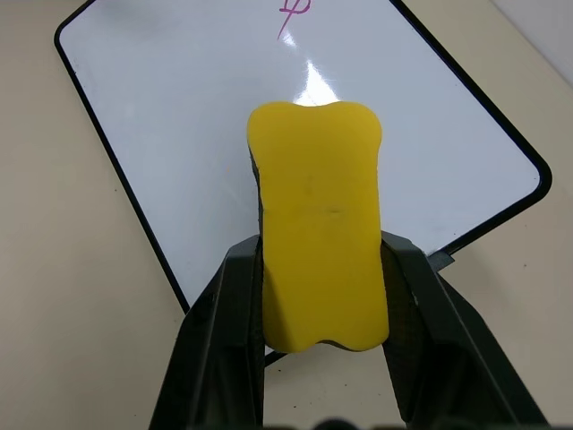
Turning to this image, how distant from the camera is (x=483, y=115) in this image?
14.7 centimetres

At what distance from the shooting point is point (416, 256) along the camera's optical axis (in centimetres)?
7.9

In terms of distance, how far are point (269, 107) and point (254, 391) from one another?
0.07 meters

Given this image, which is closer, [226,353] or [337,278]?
[226,353]

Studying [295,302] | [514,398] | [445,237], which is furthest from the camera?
[445,237]

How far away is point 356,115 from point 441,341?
0.06m

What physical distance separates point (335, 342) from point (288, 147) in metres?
0.05

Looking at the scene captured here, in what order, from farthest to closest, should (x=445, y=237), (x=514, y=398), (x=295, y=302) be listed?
1. (x=445, y=237)
2. (x=295, y=302)
3. (x=514, y=398)

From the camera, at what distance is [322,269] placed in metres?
0.09

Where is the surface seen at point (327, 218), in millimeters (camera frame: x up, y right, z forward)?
(-1, 11, 88)

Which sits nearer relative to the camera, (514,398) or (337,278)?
(514,398)

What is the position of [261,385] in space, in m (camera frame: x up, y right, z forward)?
(-0.038, -0.004, 0.078)

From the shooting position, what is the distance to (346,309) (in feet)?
0.27

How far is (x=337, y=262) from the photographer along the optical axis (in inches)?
3.36

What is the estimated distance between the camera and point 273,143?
95 millimetres

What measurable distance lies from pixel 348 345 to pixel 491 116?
122 mm

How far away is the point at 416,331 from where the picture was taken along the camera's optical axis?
0.07 meters

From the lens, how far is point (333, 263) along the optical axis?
85 mm

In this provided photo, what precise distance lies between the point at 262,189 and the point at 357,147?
0.03m

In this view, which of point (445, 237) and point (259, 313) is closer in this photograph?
point (259, 313)

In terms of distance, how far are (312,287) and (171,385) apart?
1.50 inches

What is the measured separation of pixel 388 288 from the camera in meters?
0.08

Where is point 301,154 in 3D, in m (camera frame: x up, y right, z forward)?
(0.016, 0.005, 0.093)
